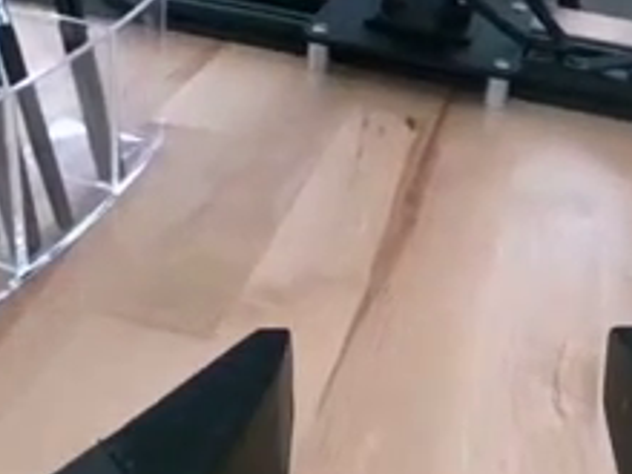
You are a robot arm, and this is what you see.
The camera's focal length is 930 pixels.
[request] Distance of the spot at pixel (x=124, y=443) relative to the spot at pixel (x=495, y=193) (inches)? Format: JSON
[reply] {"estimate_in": 14.9}
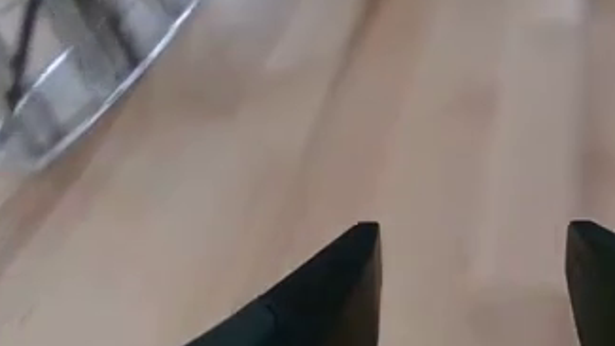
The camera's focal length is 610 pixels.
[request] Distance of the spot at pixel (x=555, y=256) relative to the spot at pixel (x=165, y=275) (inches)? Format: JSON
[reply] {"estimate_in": 6.5}
